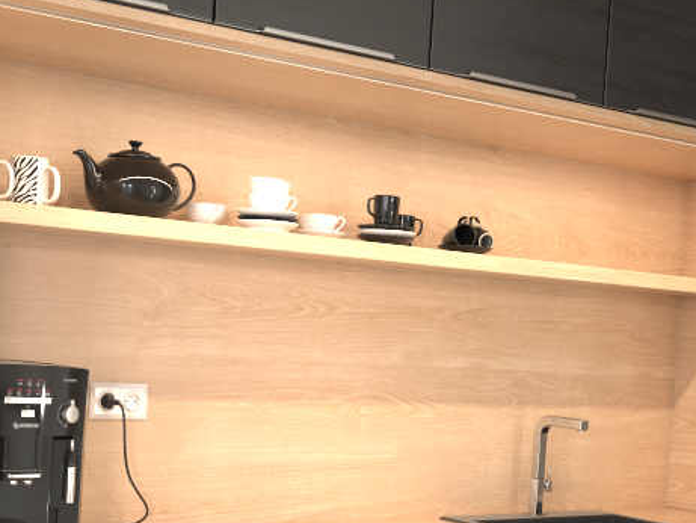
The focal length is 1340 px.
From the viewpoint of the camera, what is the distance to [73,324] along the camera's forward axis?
300 cm

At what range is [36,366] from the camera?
2437 millimetres

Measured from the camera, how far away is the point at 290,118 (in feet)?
11.0

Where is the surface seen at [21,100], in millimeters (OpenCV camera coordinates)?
(-707, -346, 2939)

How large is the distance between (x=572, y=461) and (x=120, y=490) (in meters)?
1.48

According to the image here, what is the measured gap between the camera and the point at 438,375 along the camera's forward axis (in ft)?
11.9

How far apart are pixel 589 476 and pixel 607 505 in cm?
13

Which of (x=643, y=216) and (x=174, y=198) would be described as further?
(x=643, y=216)

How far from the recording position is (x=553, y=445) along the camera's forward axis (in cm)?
389

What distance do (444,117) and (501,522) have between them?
43.9 inches

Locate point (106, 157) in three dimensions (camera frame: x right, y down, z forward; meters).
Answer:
(-0.52, -0.22, 2.92)

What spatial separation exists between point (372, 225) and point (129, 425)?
756 millimetres

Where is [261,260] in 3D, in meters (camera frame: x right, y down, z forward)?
(-0.21, 0.00, 3.30)

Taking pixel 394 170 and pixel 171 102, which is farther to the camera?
pixel 394 170

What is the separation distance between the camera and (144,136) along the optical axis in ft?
10.2

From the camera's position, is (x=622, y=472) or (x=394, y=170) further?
(x=622, y=472)

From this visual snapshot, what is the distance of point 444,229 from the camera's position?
12.0ft

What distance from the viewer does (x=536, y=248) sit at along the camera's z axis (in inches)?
152

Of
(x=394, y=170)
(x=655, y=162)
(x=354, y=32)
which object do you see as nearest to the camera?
(x=354, y=32)

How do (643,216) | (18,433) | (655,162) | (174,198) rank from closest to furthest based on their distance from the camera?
(18,433) → (174,198) → (655,162) → (643,216)

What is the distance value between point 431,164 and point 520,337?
58 cm

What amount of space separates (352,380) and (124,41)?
1.19 metres

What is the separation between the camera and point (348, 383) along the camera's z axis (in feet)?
11.3
